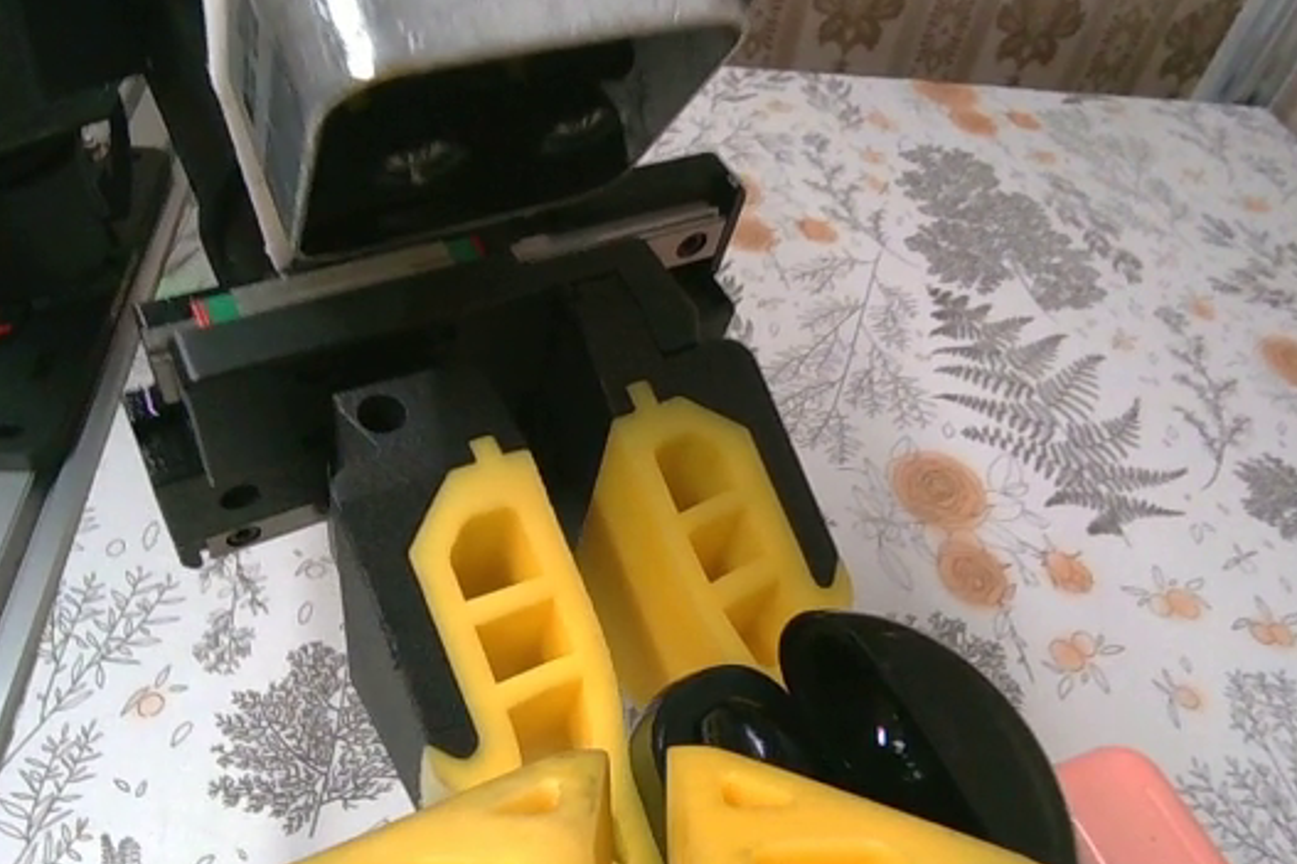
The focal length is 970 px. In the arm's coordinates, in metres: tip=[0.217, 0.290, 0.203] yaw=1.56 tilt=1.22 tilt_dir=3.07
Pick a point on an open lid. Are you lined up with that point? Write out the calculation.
Open lid: pixel (919, 749)
Spot straight below the gripper: (616, 861)
Gap right in the image ≈ 0.029 m
Gap up in the image ≈ 0.005 m
Image right, in the arm's axes = (cos(yaw), sin(yaw)) = (cos(1.56), sin(1.56)) = (0.011, 1.000)
Image up, in the arm's axes = (-sin(yaw), cos(yaw)) = (-1.000, 0.011)
Move = gap right × image right + gap up × image up = 0.029 × (0.011, 1.000) + 0.005 × (-1.000, 0.011) = (-0.005, 0.029) m
New position = tip + move = (0.217, 0.290) + (-0.005, 0.029) = (0.212, 0.319) m
Length of the move = √((-0.005)² + 0.029²) = 0.029 m
Lined up (within 0.02 m)? 0.029 ≥ 0.02, so no
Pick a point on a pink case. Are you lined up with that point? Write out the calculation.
Pink case: pixel (1153, 848)
Spot straight below the gripper: (616, 861)
Gap right in the image ≈ 0.177 m
Gap up in the image ≈ 0.063 m
Image right, in the arm's axes = (cos(yaw), sin(yaw)) = (cos(1.56), sin(1.56)) = (0.011, 1.000)
Image up, in the arm's axes = (-sin(yaw), cos(yaw)) = (-1.000, 0.011)
Move = gap right × image right + gap up × image up = 0.177 × (0.011, 1.000) + 0.063 × (-1.000, 0.011) = (-0.061, 0.178) m
New position = tip + move = (0.217, 0.290) + (-0.061, 0.178) = (0.156, 0.468) m
Length of the move = √((-0.061)² + 0.178²) = 0.188 m
Lined up (within 0.02 m)? 0.188 ≥ 0.02, so no
